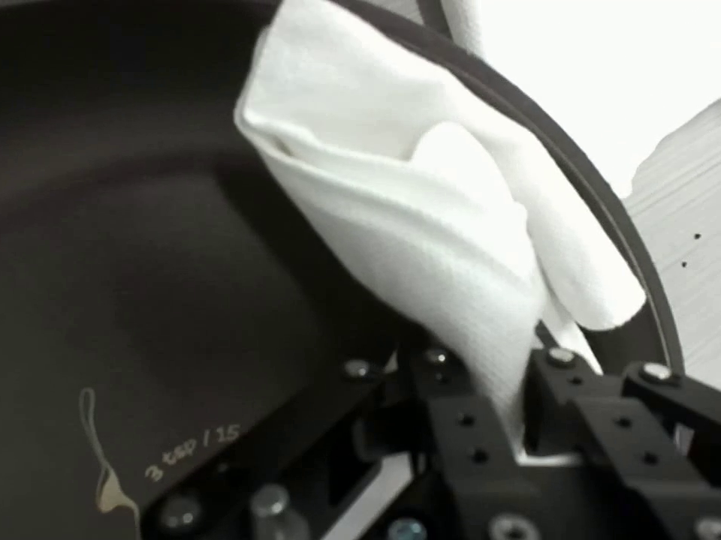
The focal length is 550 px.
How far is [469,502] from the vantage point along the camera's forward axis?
77mm

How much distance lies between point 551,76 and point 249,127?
0.129 meters

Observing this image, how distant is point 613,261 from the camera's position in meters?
0.148

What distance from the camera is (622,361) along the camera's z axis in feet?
0.613

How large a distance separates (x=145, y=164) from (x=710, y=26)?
24.5cm

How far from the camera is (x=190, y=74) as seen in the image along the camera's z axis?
0.517ft

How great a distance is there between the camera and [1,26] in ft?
0.410

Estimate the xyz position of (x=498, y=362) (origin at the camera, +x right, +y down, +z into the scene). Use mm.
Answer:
(32, 22, 129)

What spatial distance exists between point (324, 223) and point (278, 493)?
67mm

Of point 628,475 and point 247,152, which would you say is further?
point 247,152

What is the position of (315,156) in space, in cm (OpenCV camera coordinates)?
(-1.1, -2.7, 13.1)

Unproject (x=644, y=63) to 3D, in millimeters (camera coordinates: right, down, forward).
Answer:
(117, -86, 228)

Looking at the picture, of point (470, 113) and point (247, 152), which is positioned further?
point (247, 152)

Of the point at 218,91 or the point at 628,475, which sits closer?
the point at 628,475

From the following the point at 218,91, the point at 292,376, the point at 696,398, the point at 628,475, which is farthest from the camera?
the point at 292,376

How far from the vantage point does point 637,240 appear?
0.176 metres

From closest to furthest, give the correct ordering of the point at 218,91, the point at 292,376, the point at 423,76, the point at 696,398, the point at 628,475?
1. the point at 628,475
2. the point at 696,398
3. the point at 423,76
4. the point at 218,91
5. the point at 292,376

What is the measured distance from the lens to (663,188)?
0.255 metres

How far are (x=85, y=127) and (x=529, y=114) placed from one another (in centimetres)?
12.8

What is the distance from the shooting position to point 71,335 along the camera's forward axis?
0.579 feet

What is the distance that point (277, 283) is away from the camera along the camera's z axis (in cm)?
19.7

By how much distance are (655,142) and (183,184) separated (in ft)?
0.650

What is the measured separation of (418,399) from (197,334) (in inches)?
4.04
